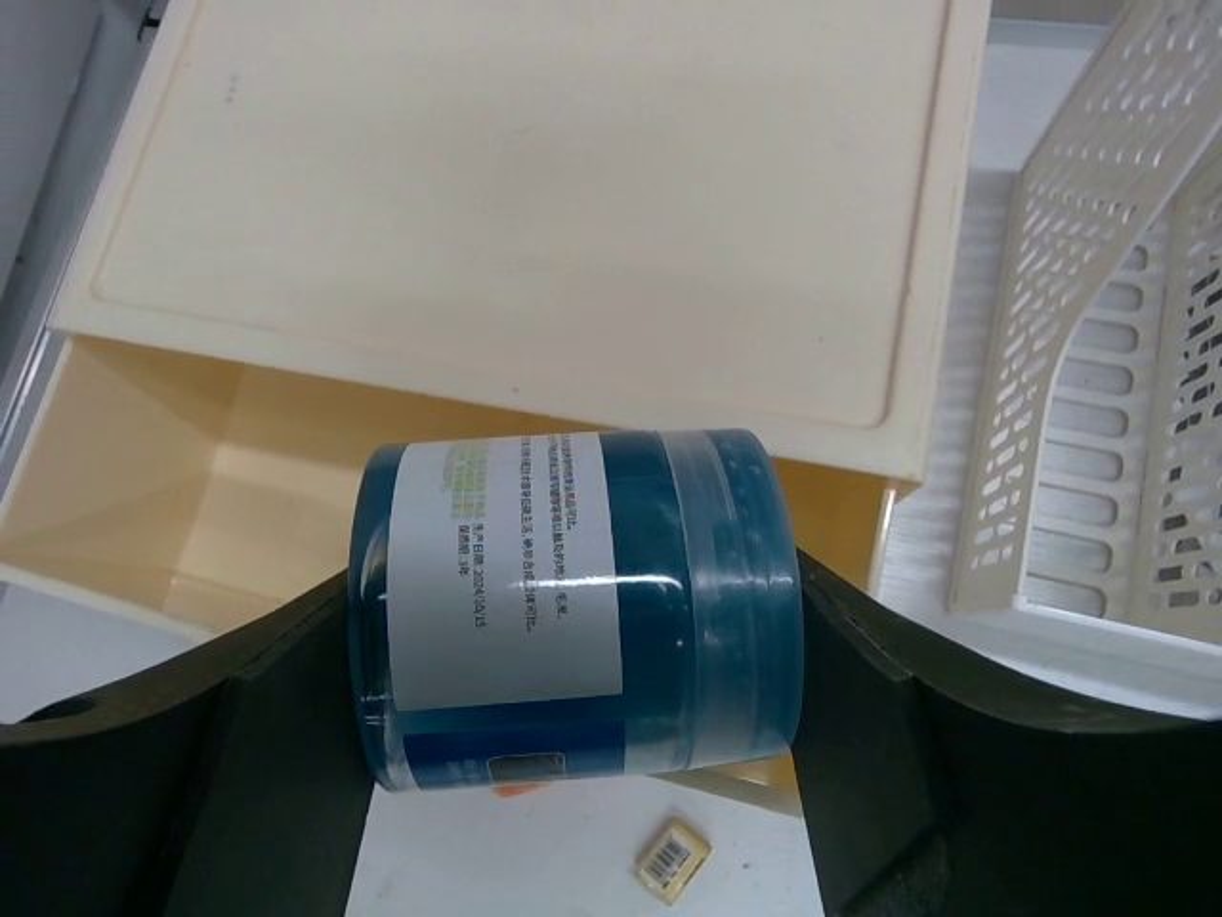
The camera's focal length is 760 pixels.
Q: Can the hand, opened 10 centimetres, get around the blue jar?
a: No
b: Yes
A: b
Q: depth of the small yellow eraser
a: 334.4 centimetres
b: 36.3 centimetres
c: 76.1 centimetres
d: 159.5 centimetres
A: b
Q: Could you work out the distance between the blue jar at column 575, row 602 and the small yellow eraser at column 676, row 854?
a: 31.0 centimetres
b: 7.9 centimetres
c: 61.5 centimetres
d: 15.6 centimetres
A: a
